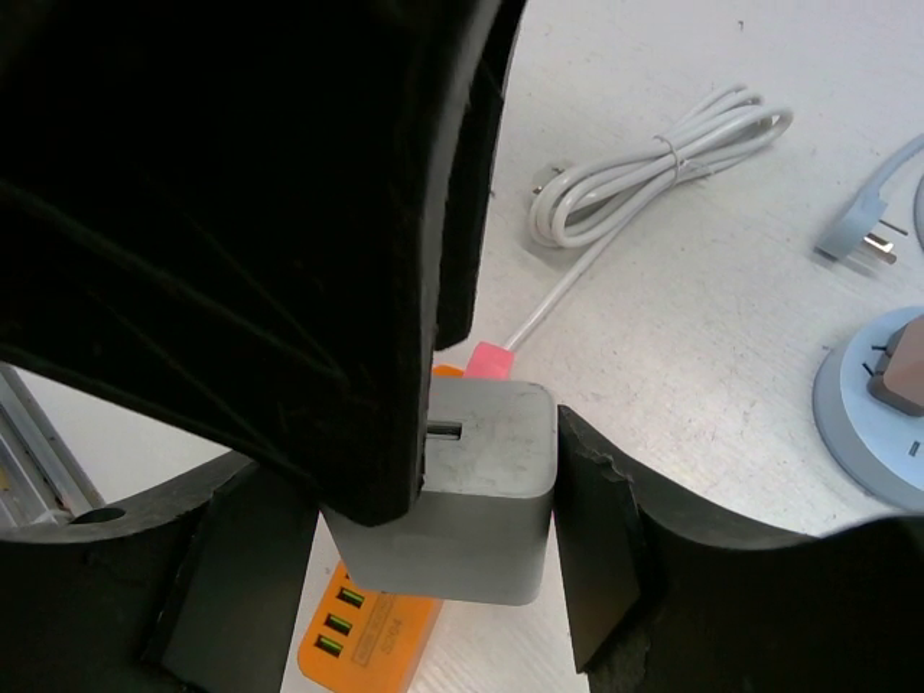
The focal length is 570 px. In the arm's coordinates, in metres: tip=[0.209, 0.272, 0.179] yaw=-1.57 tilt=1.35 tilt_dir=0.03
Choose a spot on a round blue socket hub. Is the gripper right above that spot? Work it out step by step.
Round blue socket hub: pixel (874, 441)
Where the gripper would land: (438, 417)
Error right in the picture ~ 0.181 m
Error up in the picture ~ 0.030 m, after correcting for the viewing angle (in raw pixels, the point is below the landing spot)
Picture right, in the arm's axes = (cos(yaw), sin(yaw)) = (cos(-1.57), sin(-1.57)) = (0.001, -1.000)
Picture up, in the arm's axes = (-sin(yaw), cos(yaw)) = (1.000, 0.001)
Move = error right * picture right + error up * picture up = 0.181 * (0.001, -1.000) + 0.030 * (1.000, 0.001) = (0.030, -0.181) m
Target = tip + move = (0.209, 0.272) + (0.030, -0.181) = (0.239, 0.091) m
Length of the move = sqrt(0.030**2 + (-0.181)**2) = 0.183 m
Lined up (within 0.02 m)? 0.183 >= 0.02, so no
